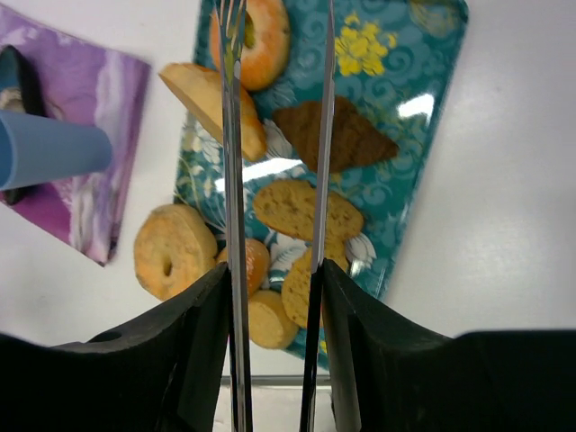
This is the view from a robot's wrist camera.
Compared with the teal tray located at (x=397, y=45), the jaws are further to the left in the image.
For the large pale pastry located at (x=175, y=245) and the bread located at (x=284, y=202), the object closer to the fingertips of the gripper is the bread.
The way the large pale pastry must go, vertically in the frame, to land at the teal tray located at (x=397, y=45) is up.
